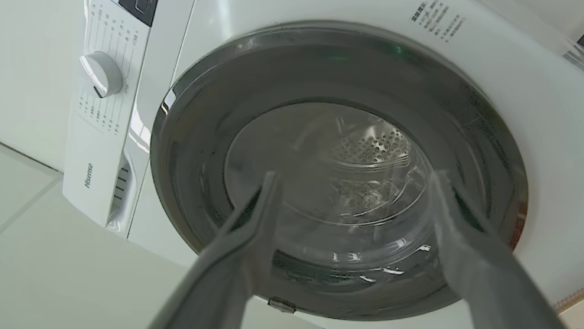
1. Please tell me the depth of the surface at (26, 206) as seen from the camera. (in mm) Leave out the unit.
1430
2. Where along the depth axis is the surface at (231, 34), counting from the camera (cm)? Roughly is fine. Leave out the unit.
43
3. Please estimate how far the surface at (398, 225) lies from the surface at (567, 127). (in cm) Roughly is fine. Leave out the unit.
29
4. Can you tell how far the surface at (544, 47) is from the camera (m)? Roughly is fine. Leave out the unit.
0.35
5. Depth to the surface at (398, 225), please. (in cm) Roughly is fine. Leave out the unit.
59
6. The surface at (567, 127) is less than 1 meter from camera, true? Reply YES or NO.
YES
